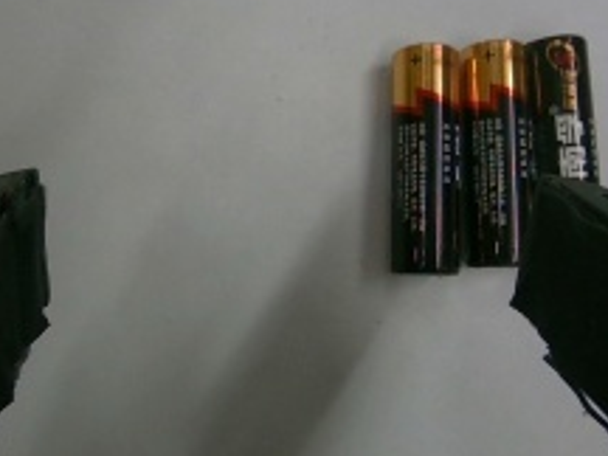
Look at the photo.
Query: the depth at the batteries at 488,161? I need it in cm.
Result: It's 13.5 centimeters away.
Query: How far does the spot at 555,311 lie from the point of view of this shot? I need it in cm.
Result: About 9.2 centimeters.
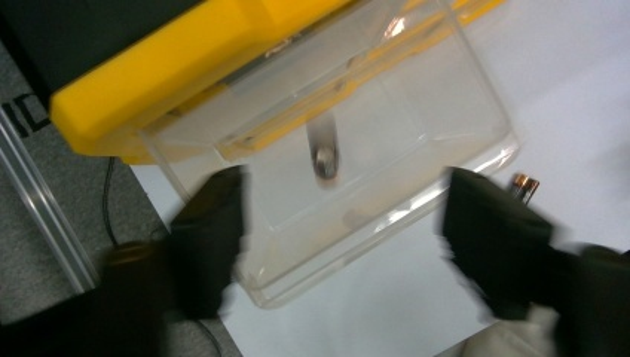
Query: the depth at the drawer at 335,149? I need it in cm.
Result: It's 40.7 centimeters away.
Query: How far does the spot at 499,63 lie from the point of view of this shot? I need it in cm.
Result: About 40.2 centimeters.
